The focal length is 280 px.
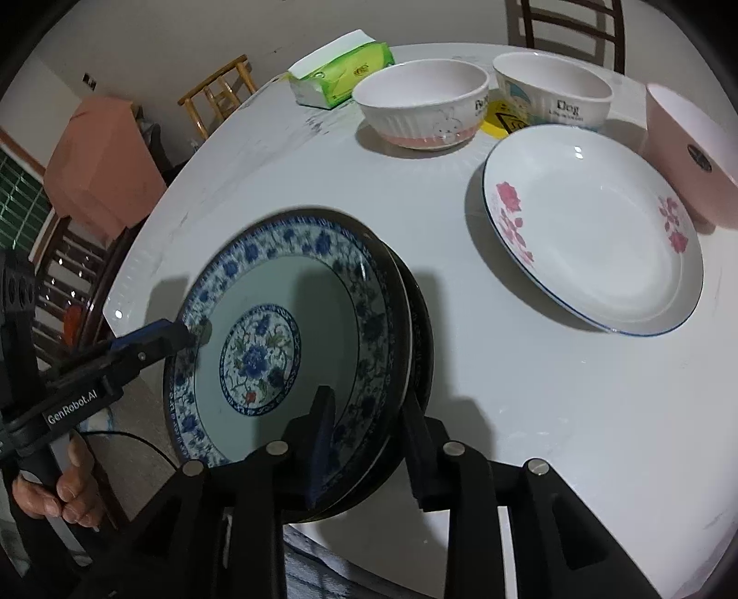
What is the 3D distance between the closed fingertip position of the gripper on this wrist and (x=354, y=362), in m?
0.021

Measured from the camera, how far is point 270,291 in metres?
0.188

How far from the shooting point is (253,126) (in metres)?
0.382

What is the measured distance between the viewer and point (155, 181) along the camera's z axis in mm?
1451

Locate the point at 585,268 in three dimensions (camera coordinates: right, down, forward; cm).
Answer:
(13.6, -3.1, 13.4)

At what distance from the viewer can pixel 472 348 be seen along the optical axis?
0.147 m

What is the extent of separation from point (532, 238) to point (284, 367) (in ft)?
0.572

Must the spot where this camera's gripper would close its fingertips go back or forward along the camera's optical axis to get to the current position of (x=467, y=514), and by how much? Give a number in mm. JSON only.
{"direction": "back", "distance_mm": 79}

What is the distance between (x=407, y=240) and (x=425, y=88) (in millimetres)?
174

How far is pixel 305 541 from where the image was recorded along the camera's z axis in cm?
15.8

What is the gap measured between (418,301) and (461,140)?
0.147 meters

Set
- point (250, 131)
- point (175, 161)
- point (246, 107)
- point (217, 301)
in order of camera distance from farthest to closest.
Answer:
point (175, 161)
point (246, 107)
point (250, 131)
point (217, 301)

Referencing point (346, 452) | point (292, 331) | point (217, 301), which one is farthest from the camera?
point (217, 301)

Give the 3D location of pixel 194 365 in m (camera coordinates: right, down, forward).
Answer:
(-0.135, 0.038, 0.195)

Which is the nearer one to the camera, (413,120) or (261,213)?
(413,120)

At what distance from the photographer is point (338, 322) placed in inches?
6.17

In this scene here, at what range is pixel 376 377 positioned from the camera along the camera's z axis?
0.413 ft

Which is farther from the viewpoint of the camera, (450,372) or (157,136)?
(157,136)

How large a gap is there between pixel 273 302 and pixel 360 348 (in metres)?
0.077

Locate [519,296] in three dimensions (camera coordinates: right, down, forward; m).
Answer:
(0.090, -0.013, 0.147)

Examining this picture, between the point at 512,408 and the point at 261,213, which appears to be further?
the point at 261,213

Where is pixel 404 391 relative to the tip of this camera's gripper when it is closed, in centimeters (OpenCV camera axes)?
(1.5, -0.7, -2.0)

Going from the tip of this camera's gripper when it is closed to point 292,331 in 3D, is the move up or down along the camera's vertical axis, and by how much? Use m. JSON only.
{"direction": "up", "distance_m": 0.029}

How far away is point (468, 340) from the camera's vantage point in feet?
0.490

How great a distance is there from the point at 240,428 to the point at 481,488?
157 millimetres

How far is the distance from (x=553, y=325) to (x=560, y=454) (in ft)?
0.237

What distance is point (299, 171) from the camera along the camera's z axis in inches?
10.34
